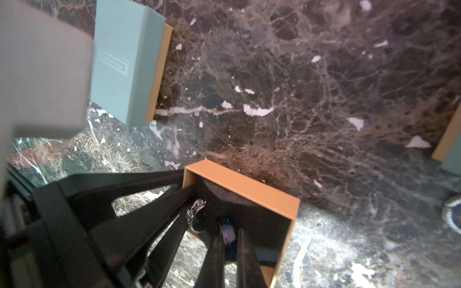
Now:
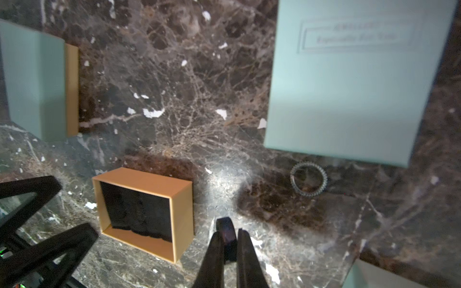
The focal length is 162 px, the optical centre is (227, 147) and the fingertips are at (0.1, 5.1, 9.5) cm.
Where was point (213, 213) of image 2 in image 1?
[312, 229]
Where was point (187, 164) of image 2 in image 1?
[290, 172]
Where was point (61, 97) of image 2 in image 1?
[151, 80]
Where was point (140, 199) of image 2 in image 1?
[236, 206]
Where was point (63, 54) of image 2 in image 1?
[161, 34]
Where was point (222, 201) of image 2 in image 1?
[328, 220]
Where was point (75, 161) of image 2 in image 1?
[142, 149]
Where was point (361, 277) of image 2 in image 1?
out of view
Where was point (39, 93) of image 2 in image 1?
[134, 75]
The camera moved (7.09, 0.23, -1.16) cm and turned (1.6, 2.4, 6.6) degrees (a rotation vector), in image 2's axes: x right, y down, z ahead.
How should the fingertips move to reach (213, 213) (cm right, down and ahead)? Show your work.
In image 1: (312, 229)
Lens distortion: small
Without the rotation = (312, 229) rotated by (-1.6, -2.4, -6.6) degrees = (314, 223)
Disparity in x = 314 - 213 = 101 px
Pixels from centre = 314 - 227 = 87 px
Depth = (focal length * move right - pixels from centre * move ahead) / disparity = (162 * 7.09 - 87 * (-1.16)) / 101 = (1148.58 - (-100.92)) / 101 = 1249.5 / 101 = 12.4 cm
Right of the camera ≈ -1.1 cm
Down from the camera ≈ 4.6 cm
Offset = (right, down, depth) - fingertips = (-1.1, 4.6, 12.4) - (0.1, 5.1, 9.5) = (-1.2, -0.5, 2.9) cm
Between the fingers? no
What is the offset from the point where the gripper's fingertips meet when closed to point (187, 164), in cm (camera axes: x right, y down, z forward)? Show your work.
In image 1: (290, 172)
Lens distortion: small
Without the rotation = (290, 172) rotated by (-1.6, -2.4, -6.6) degrees = (285, 169)
Disparity in x = 285 - 187 = 98 px
Pixels from centre = 285 - 227 = 58 px
Depth = (focal length * move right - pixels from centre * move ahead) / disparity = (162 * 7.09 - 58 * (-1.16)) / 98 = (1148.58 - (-67.28)) / 98 = 1215.86 / 98 = 12.4 cm
Right of the camera = (x - centre x) * depth / focal length = (187 - 227) * 12.4 / 162 = -3.1 cm
Down from the camera = (y - centre y) * depth / focal length = (164 - 147) * 12.4 / 162 = 1.3 cm
Offset = (right, down, depth) - fingertips = (-3.1, 1.3, 12.4) - (0.1, 5.1, 9.5) = (-3.2, -3.8, 2.9) cm
Between the fingers? no
